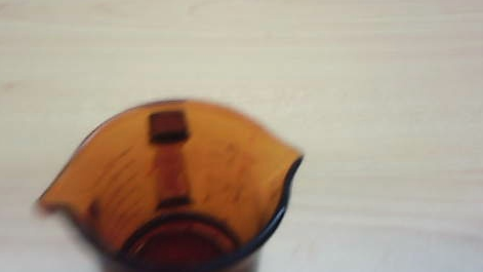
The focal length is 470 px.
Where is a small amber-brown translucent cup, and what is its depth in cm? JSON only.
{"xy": [174, 188], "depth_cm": 16.3}
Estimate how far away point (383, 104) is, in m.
0.241
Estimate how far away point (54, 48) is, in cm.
27.1
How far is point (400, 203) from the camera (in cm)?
19.4
